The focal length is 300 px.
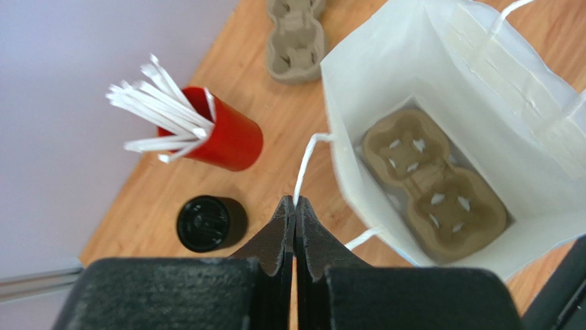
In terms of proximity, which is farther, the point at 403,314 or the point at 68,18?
the point at 68,18

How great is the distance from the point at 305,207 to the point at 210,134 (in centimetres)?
31.7

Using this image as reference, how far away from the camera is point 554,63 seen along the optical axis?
42.1cm

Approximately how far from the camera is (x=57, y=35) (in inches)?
16.57

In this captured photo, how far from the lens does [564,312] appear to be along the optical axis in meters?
0.376

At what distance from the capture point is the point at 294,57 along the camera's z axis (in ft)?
1.762

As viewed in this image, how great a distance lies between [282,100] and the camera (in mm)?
556

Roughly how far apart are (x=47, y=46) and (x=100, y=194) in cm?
30.7

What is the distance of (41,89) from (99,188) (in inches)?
9.23

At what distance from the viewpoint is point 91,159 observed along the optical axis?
1.837 ft

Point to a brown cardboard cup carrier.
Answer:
(430,185)

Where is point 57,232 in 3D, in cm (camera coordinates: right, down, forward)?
(-48.1, 13.0, 58.8)

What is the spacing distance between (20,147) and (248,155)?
0.352 meters

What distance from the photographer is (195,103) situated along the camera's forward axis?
1.546ft

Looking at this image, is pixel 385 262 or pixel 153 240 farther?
pixel 153 240

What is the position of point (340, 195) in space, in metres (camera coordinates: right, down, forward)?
(0.069, 0.046, 0.491)

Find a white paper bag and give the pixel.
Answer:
(385, 75)

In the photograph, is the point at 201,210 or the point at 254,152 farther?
the point at 254,152

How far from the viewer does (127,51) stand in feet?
1.666
